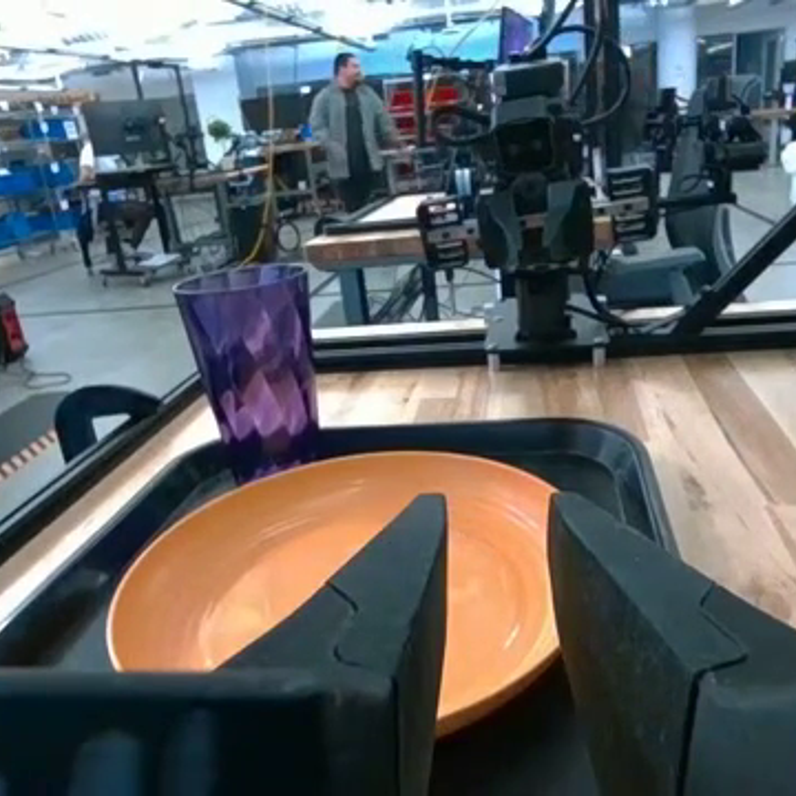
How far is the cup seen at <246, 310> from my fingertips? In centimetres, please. About 39.6 cm from the cup.
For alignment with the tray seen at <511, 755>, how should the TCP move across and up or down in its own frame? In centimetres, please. Adjust 1.8 cm right and 17.6 cm down.
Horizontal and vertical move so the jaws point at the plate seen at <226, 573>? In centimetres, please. 13.8 cm left and 18.3 cm down.
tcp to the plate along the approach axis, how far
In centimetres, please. Roughly 26.6 cm.
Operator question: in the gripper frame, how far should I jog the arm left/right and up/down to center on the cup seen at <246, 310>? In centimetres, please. It's 14.0 cm left and 4.7 cm down.
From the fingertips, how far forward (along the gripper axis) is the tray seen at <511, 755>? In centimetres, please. 12.6 cm from the fingertips.
